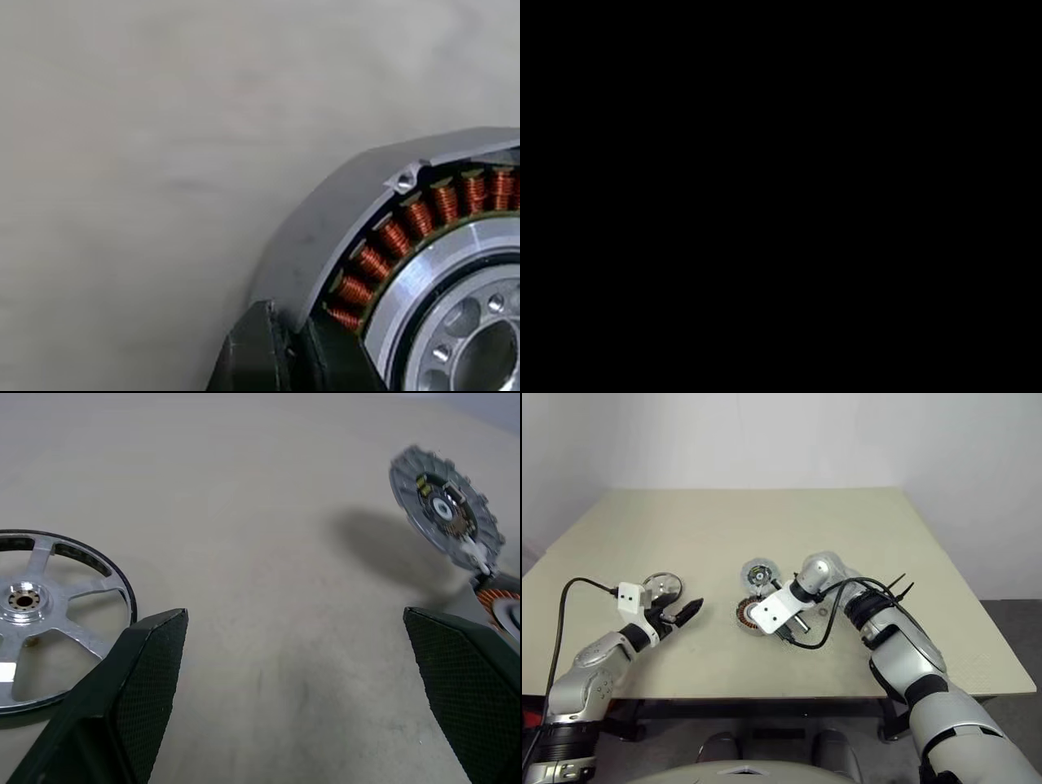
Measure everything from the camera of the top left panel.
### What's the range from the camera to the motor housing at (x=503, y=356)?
5 inches

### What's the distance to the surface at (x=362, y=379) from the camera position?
3 inches

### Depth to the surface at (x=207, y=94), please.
5 inches

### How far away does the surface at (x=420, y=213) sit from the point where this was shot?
4 inches

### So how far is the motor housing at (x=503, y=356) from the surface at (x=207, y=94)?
3 inches

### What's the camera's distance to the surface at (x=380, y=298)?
4 inches

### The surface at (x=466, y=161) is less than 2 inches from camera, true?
no

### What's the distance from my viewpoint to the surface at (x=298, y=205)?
5 inches

